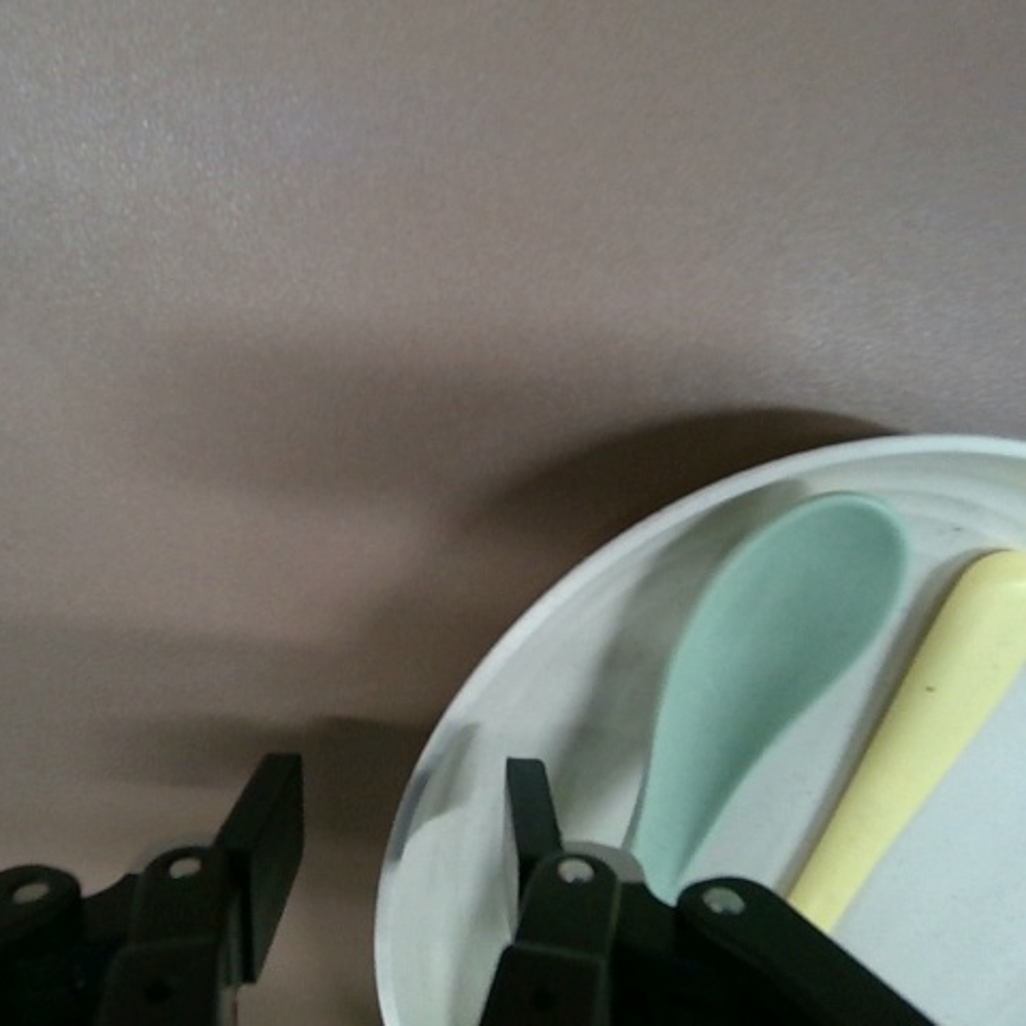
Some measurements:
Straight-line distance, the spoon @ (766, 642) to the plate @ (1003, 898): eleven centimetres.
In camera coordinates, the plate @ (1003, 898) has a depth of twenty centimetres.
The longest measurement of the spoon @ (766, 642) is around eight centimetres.
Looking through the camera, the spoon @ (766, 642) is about seventeen centimetres away.
